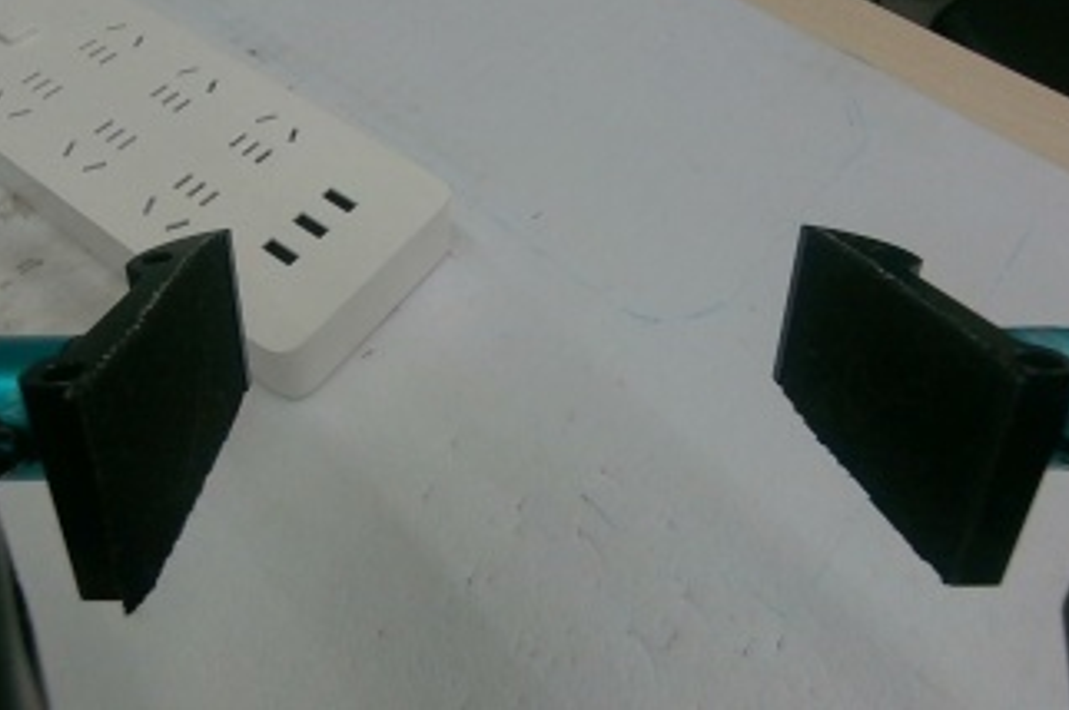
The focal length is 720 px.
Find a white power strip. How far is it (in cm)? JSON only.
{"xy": [154, 144], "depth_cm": 25.1}
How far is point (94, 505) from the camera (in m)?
0.073
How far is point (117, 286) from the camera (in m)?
0.251
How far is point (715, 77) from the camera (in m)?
0.331
